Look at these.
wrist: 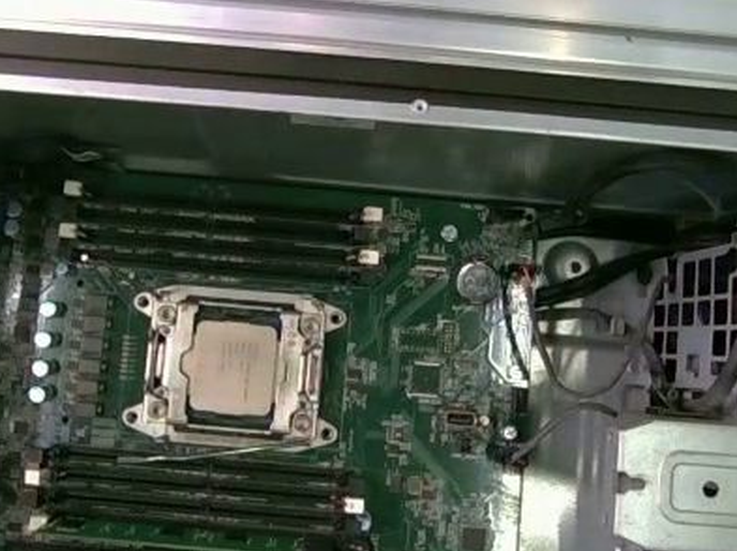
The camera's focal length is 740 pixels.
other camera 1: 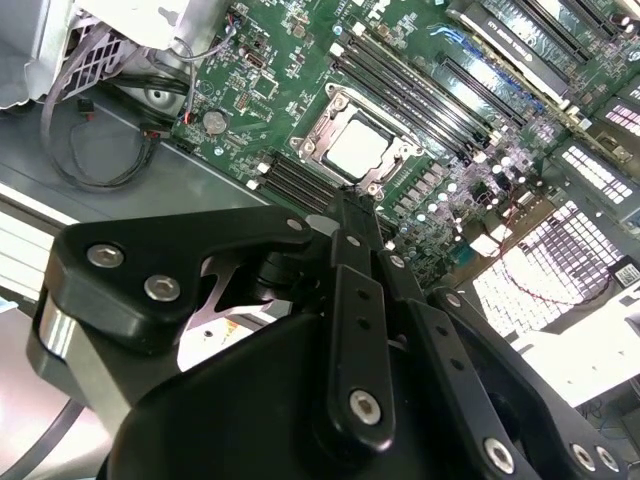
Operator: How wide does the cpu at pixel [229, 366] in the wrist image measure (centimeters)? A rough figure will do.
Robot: 4 cm
